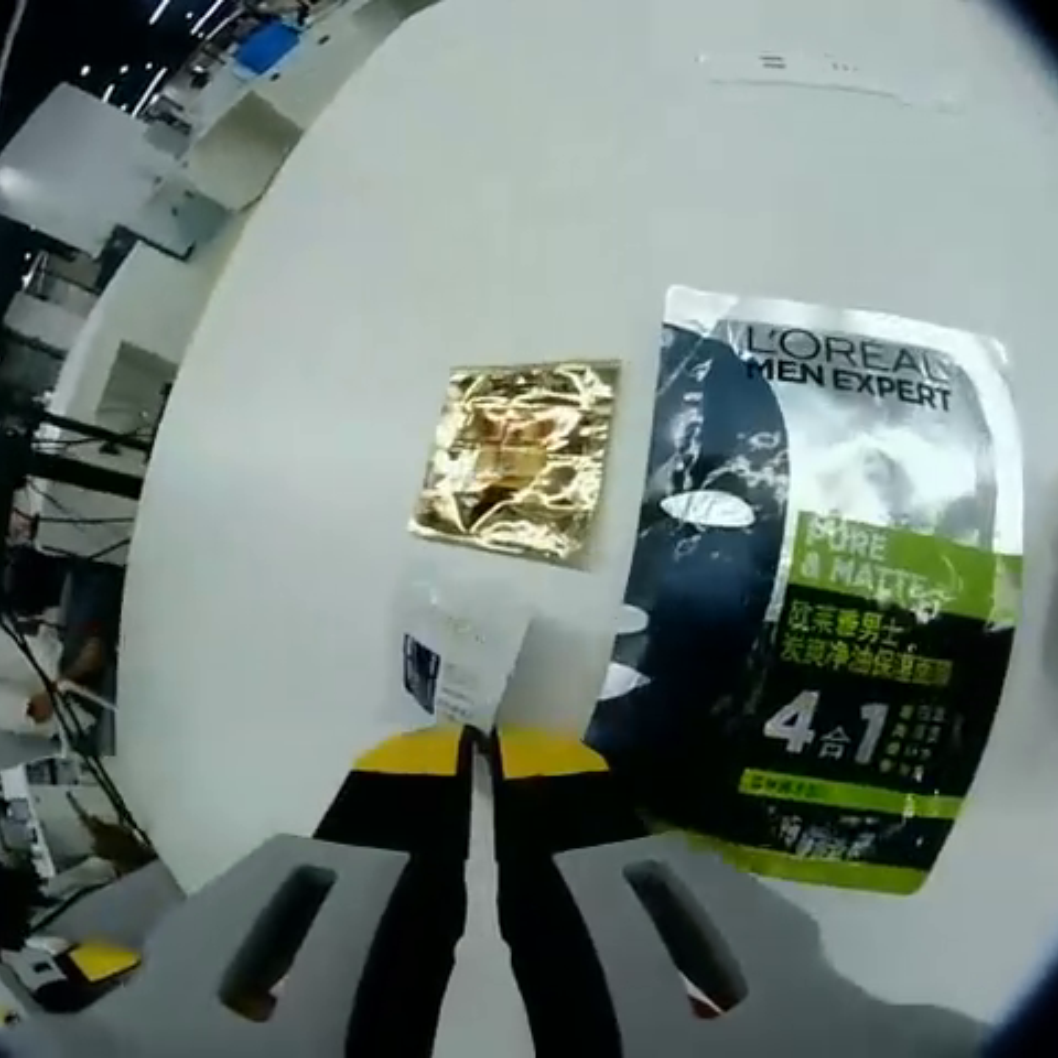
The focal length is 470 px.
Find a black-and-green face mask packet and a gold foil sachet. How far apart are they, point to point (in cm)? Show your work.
Black-and-green face mask packet: pixel (851, 640), depth ~ 8.4 cm
Gold foil sachet: pixel (521, 457), depth ~ 15.0 cm
Gap in the image plane ~ 9.2 cm
Depth gap = 15.0 - 8.4 = 6.6 cm
Distance = sqrt(gap in the image plane**2 + depth gap**2) = sqrt(9.2**2 + 6.6**2) = 11.3 cm
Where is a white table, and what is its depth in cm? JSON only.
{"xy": [322, 287], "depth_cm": 24.3}
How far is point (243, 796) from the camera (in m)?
0.198
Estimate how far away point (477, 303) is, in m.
0.175
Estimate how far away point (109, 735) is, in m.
1.023
